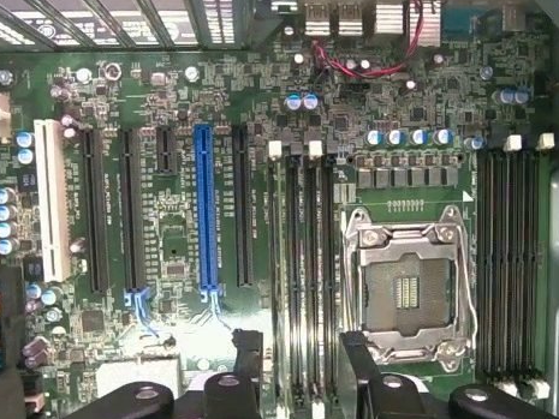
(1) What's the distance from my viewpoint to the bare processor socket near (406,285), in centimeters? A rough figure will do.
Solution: ~28 cm
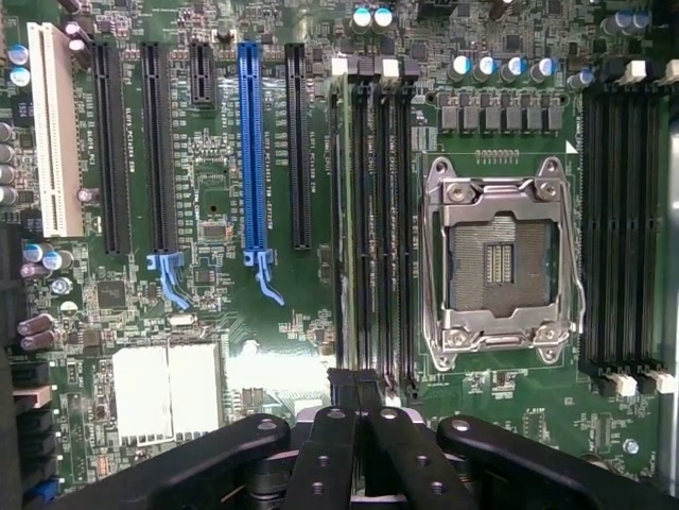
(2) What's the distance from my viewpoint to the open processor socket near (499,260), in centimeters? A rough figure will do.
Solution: ~20 cm
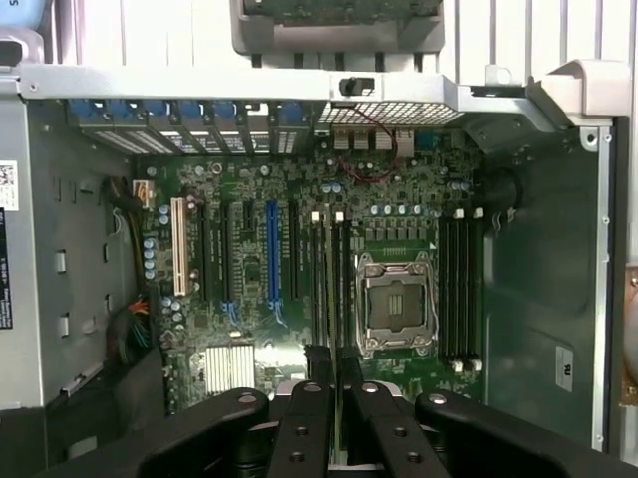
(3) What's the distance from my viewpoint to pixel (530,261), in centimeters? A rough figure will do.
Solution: ~32 cm
